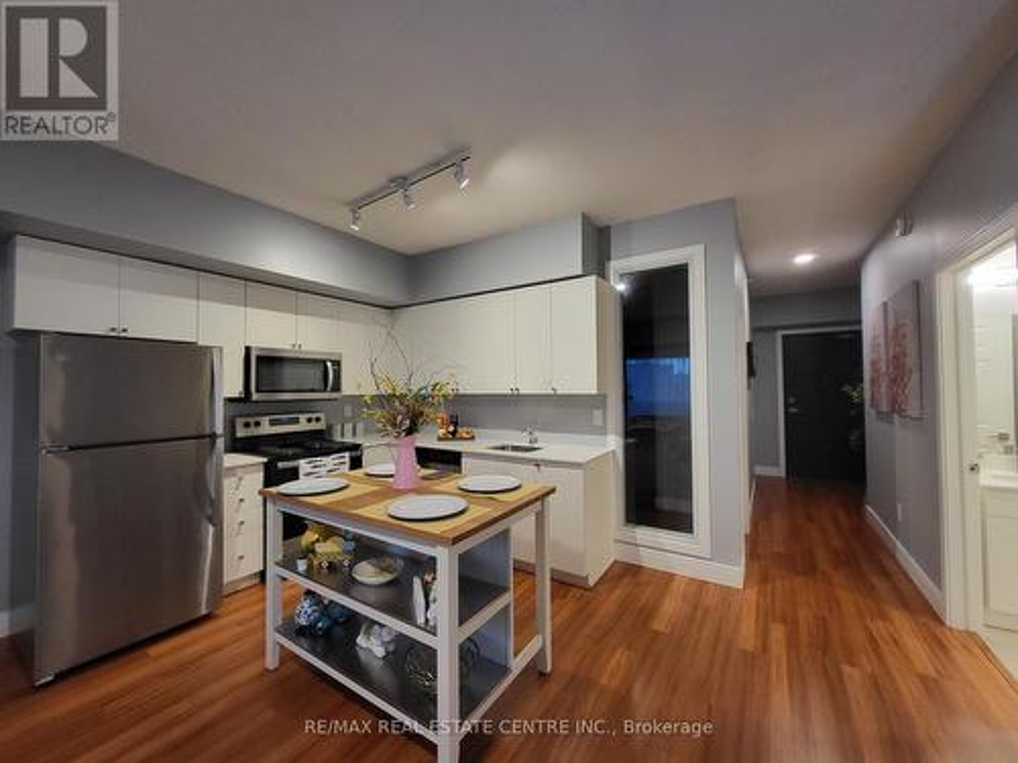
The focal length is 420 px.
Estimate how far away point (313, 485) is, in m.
1.91
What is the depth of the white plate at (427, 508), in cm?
160.0
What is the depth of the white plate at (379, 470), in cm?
220.7
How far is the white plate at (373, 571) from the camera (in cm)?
179.9
